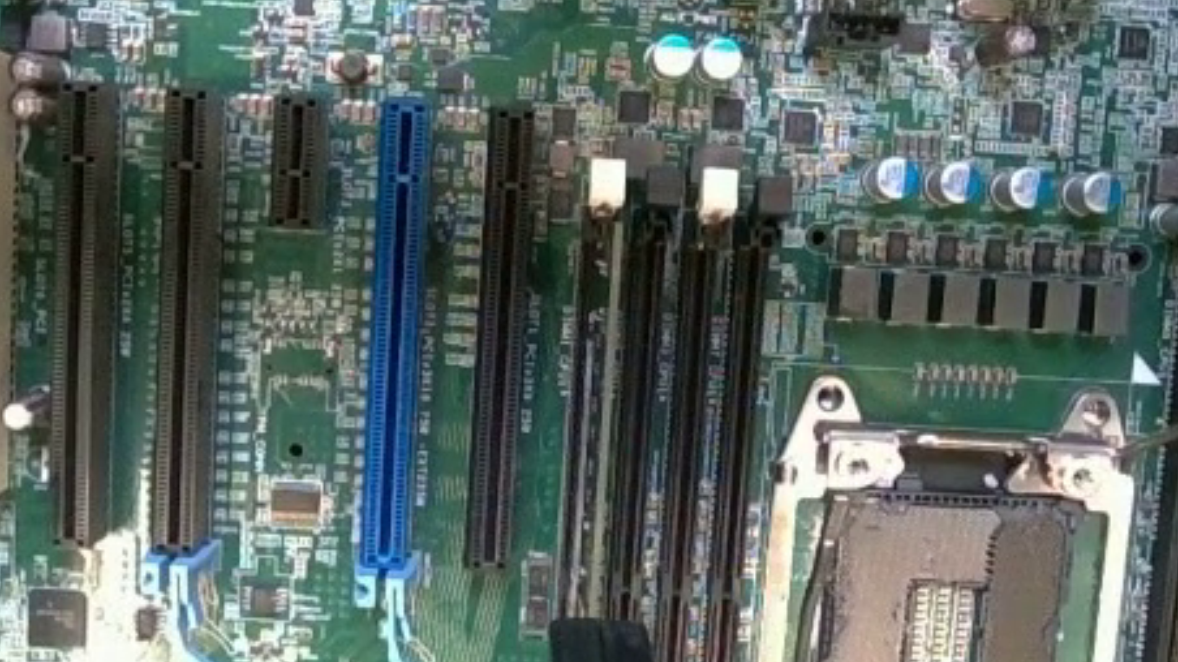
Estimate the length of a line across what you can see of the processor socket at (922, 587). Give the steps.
Actual size ≈ 7.6 cm
Edges: (767, 578), (1121, 599)
Size in the image = sqrt((1121 - 767)^2 + (599 - 578)^2) = 355 px
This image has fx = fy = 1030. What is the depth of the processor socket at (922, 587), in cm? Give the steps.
Distance = focal length * actual size / size in the image = 1030 * 7.6 / 355 = 22.1 cm
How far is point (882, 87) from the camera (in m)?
0.204
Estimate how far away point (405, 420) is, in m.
0.201
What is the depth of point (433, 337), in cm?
20.6
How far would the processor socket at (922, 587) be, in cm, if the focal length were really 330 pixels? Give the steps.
Distance = focal length * actual size / size in the image = 330 * 7.6 / 355 = 7.1 cm
